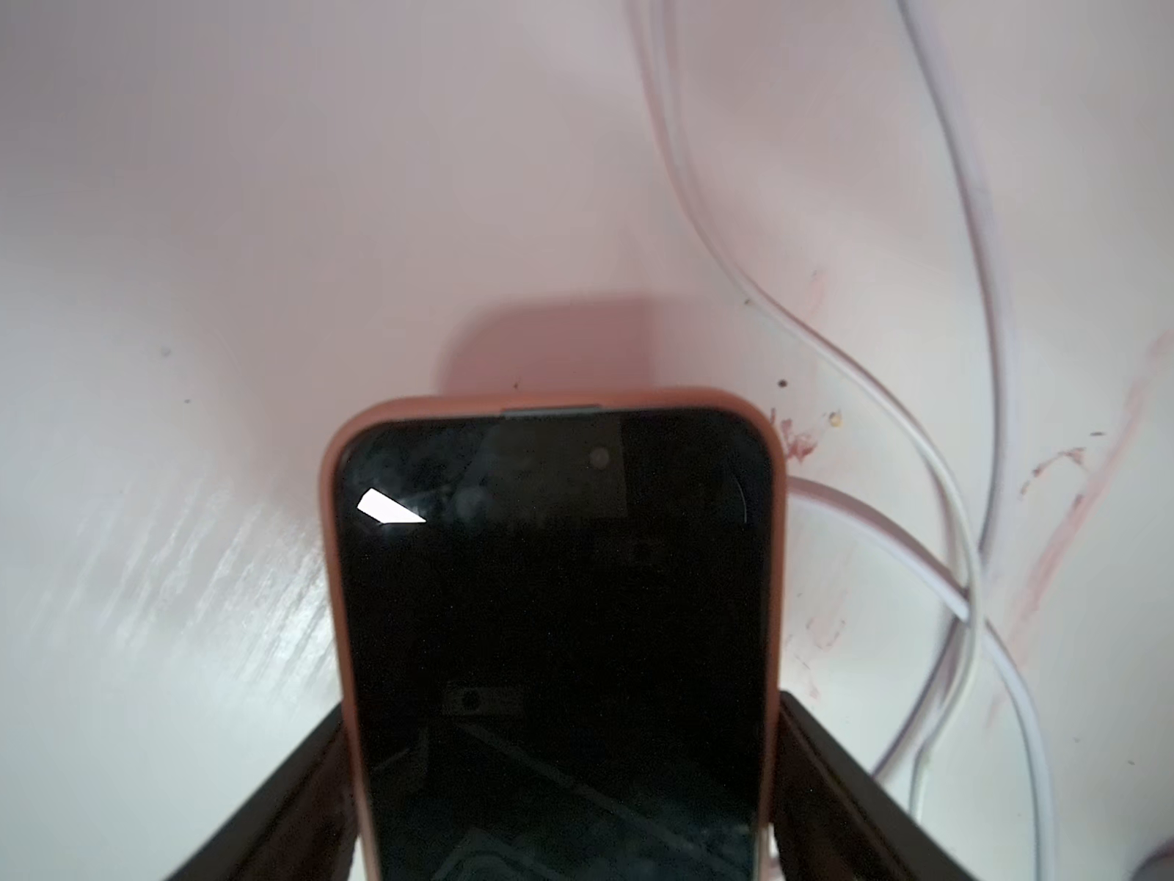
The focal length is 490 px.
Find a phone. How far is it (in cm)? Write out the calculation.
Pixel: (552, 539)
Edges: (336, 637), (779, 634)
Size in the image = sqrt((779 - 336)^2 + (637 - 634)^2) = 443 px
True size ≈ 7.2 cm
Depth = focal length * true size / size in the image = 490 * 7.2 / 443 = 8.0 cm
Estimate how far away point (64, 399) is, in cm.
10.4
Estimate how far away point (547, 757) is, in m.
0.08
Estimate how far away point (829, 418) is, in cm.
12.1
